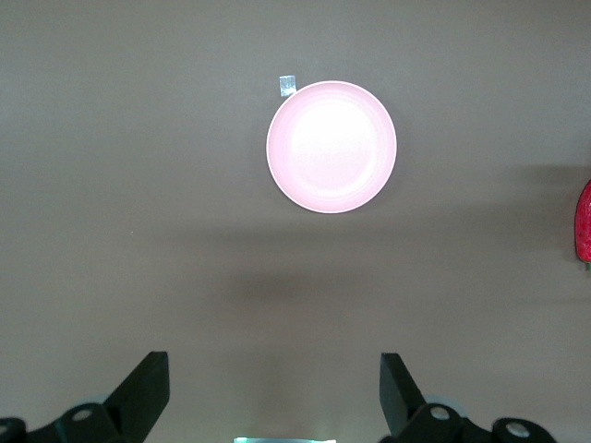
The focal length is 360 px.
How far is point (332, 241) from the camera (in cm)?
59.7
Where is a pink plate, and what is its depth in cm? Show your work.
Pixel: (331, 138)
Edge pixels: (331, 81), (331, 212)
Size in pixels = 212 − 81 = 131 px
Physical size ≈ 19.8 cm
Distance = focal length × physical size / size in pixels = 360 × 19.8 / 131 = 54.4 cm
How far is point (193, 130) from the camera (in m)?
0.56
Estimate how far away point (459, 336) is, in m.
0.63
